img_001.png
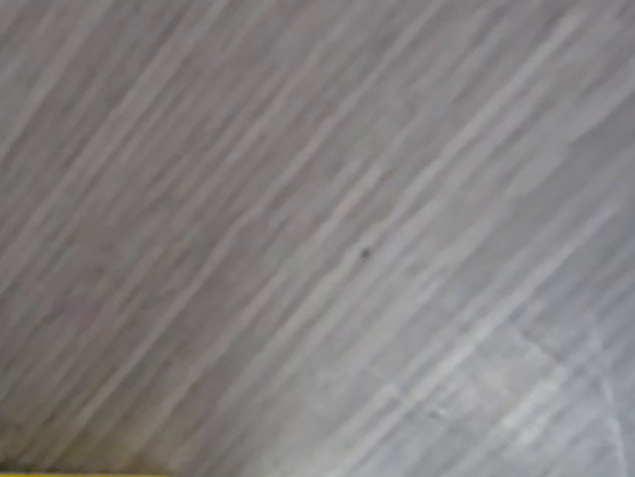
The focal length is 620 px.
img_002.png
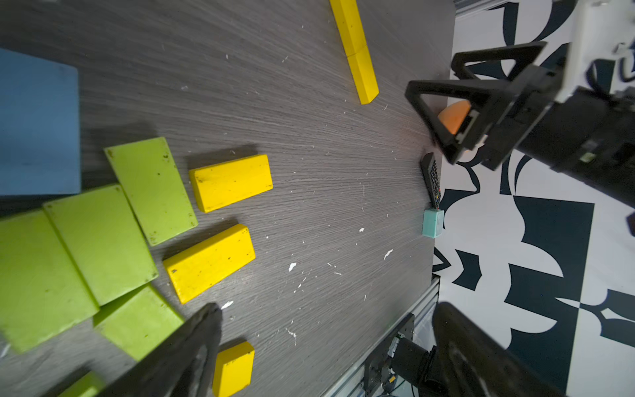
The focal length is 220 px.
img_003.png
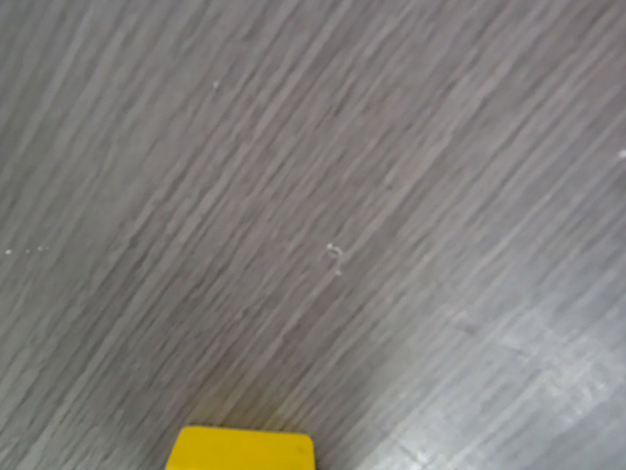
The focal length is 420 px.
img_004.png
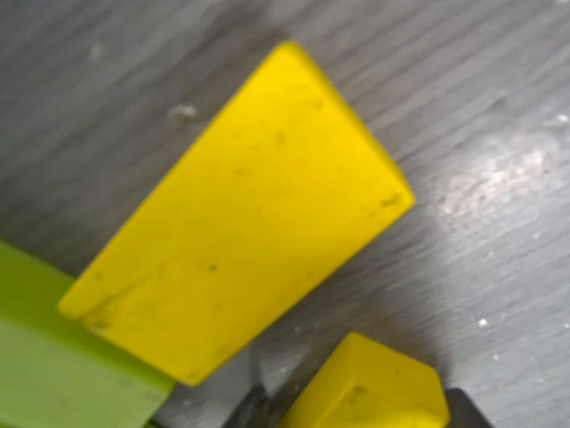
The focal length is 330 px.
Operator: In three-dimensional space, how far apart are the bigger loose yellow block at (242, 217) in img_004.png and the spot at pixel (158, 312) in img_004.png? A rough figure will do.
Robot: 24 mm.
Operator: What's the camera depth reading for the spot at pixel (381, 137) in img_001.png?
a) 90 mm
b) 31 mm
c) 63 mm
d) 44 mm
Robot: a) 90 mm
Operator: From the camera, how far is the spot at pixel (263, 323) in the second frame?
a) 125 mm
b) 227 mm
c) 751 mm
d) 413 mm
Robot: b) 227 mm
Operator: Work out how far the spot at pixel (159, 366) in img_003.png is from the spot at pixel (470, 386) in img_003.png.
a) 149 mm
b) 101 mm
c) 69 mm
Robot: c) 69 mm
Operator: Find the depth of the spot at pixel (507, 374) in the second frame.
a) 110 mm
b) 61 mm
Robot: b) 61 mm
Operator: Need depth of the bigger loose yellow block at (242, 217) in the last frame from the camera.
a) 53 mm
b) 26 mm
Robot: a) 53 mm
